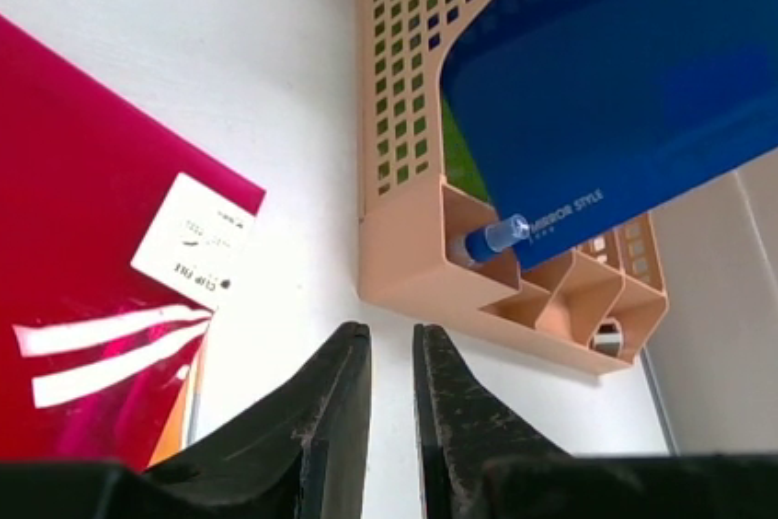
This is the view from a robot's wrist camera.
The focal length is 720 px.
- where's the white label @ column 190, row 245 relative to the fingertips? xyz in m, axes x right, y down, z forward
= [-0.123, -0.023, 0.257]
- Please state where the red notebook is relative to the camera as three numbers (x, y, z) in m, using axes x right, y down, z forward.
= [-0.203, -0.030, 0.349]
